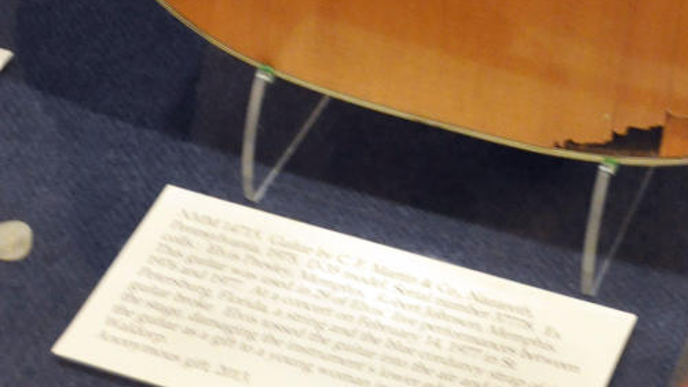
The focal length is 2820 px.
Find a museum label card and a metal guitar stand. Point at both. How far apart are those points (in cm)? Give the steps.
Museum label card: at (354, 343), depth: about 128.6 cm
Metal guitar stand: at (595, 207), depth: about 131.1 cm
Difference in the image plane: about 12.4 cm
Depth difference = 131.1 - 128.6 = 2.5 cm
Total distance = sqrt(difference in the image plane^2 + depth difference^2) = sqrt(12.4^2 + 2.5^2) = 12.6 cm
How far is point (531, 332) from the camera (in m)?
1.29
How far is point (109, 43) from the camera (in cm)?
145.6
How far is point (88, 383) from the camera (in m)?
1.28
